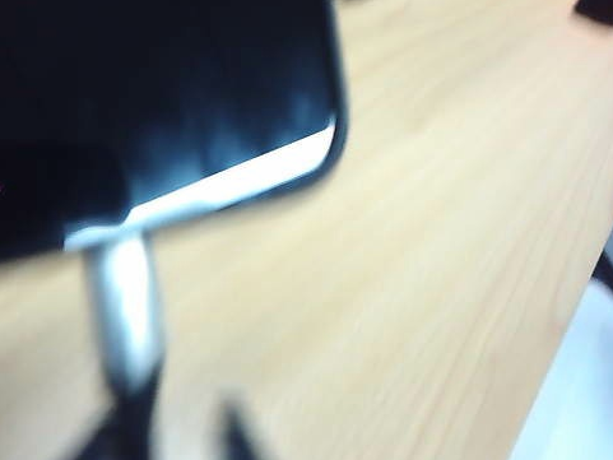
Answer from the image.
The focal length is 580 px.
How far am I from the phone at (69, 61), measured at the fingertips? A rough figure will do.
2 inches
